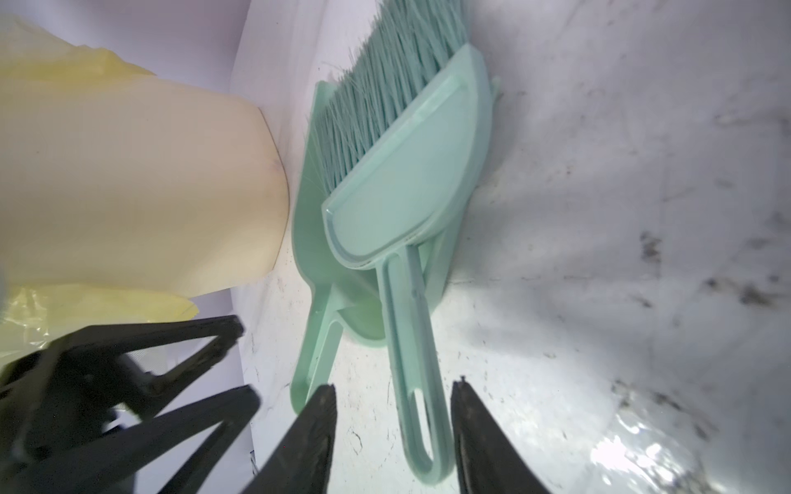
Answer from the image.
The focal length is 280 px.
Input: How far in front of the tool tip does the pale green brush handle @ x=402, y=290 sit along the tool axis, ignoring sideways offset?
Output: Roughly 1.3 in ahead of the tips.
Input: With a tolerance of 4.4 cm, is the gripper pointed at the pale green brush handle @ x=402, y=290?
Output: Yes
